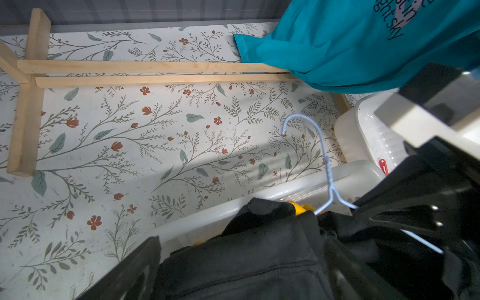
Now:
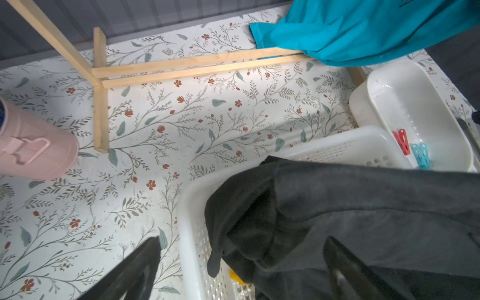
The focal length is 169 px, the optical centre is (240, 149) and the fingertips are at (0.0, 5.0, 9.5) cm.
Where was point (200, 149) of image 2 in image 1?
[167, 175]
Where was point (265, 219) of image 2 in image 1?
out of view
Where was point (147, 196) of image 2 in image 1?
[86, 239]
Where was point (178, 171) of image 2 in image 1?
[136, 203]
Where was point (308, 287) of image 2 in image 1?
out of view
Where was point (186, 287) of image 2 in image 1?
out of view
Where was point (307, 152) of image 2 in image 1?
[299, 190]
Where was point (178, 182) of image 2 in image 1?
[134, 218]
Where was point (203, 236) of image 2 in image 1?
out of view
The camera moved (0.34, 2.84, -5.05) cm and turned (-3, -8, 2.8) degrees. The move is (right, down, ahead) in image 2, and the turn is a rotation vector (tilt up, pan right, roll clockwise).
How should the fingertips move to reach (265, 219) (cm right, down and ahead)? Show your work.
Match in image 1: out of view, so can't triangulate
Depth by eye ≈ 14.0 cm
Right of the camera ≈ 2.1 cm
Down from the camera ≈ 5.4 cm
From the fingertips = (right, down, depth) − fingertips = (2.1, 5.4, 14.0) − (0.0, 5.0, 9.5) = (2.1, 0.4, 4.5) cm
If I closed now, would that point be between the fingertips? no
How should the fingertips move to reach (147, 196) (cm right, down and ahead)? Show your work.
Match in image 1: (86, 239)
Lens distortion: small
Without the rotation = (86, 239) rotated by (3, 8, -2.8) degrees = (131, 225)
Disparity in y = 225 − 196 = 29 px
Pixels from centre = 225 − 149 = 76 px
Depth = (focal length × move down − pixels from centre × move ahead) ÷ disparity = (169 × 2.84 − 76 × (-5.05)) ÷ 29 = (479.96 − (-383.8)) ÷ 29 = 863.76 ÷ 29 = 29.8 cm
Right of the camera ≈ -16.4 cm
Down from the camera ≈ 7.7 cm
From the fingertips = (right, down, depth) − fingertips = (-16.4, 7.7, 29.8) − (0.0, 5.0, 9.5) = (-16.4, 2.7, 20.3) cm
If I closed now, would that point be between the fingertips? no
